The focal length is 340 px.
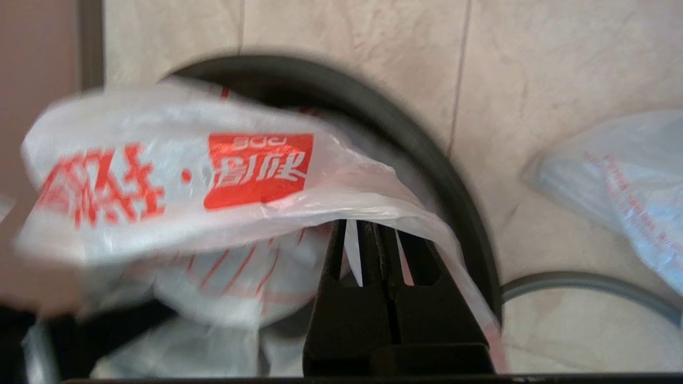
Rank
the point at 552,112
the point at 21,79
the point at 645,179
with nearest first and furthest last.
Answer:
the point at 645,179
the point at 552,112
the point at 21,79

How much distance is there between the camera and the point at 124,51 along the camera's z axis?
0.580 m

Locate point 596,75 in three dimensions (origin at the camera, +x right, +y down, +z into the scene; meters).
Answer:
(0.234, -0.109, 0.313)

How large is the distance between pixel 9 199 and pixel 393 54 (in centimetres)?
60.9

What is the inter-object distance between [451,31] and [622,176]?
213 mm

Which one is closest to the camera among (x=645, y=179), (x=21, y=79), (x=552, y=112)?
(x=645, y=179)

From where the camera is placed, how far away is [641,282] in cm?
32.3

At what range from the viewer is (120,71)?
0.587m

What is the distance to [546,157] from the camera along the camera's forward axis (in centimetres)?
31.0

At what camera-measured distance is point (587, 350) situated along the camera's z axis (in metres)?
0.347

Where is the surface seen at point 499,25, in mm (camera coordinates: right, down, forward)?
(154, -166, 336)

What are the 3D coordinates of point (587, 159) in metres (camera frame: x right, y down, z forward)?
(0.196, -0.026, 0.273)

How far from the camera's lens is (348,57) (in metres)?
0.411

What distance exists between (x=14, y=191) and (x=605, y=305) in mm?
802

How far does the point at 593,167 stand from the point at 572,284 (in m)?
0.143

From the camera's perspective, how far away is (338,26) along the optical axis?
418 millimetres

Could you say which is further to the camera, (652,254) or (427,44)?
(427,44)

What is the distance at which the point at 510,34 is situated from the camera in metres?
0.334

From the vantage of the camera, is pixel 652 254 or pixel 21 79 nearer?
pixel 652 254

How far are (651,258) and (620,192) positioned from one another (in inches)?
2.27

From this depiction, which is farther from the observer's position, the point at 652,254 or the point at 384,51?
the point at 384,51

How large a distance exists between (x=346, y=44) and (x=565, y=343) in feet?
1.361

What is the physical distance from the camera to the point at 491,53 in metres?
0.343
